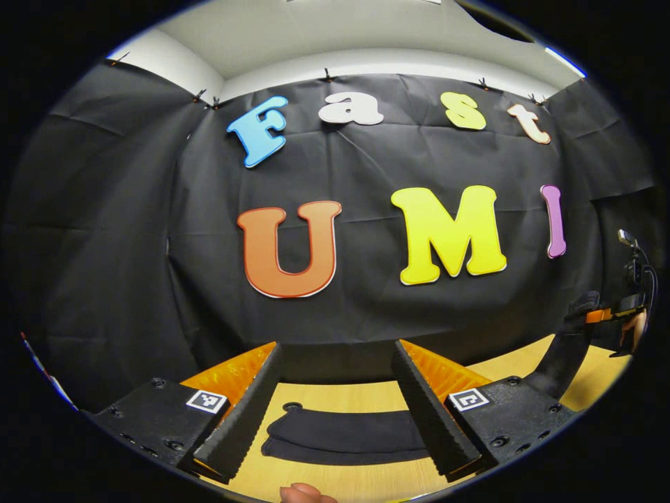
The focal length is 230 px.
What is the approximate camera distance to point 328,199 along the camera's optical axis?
0.607 metres

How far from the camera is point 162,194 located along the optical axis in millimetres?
541

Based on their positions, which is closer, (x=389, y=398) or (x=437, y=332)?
(x=389, y=398)

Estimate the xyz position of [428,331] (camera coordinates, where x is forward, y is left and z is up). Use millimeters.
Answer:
(526, -249, -243)

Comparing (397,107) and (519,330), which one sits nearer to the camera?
(519,330)

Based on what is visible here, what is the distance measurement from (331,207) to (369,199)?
0.357ft

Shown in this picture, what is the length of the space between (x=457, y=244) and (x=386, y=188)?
0.861 feet

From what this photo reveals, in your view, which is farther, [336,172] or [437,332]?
[336,172]

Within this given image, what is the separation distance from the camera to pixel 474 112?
1.919 ft

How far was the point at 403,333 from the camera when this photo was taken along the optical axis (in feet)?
1.732

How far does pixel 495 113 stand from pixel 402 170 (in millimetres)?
642

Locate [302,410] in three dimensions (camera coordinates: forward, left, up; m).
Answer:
(0.415, 0.084, -0.444)

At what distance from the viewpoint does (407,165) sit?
598 mm

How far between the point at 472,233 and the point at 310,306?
504mm

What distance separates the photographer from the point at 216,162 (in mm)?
646

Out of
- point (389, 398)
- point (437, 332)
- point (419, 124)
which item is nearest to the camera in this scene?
point (389, 398)

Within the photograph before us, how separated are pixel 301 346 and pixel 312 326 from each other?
0.250ft

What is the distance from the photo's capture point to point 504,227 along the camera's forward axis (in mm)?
539

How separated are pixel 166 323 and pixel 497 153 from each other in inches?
50.20

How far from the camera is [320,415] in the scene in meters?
0.393

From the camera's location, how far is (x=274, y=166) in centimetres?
63.9

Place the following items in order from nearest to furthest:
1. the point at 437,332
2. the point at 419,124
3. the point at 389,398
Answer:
the point at 389,398 < the point at 437,332 < the point at 419,124

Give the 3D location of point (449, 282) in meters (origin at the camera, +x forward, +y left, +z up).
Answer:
(0.535, -0.307, -0.094)
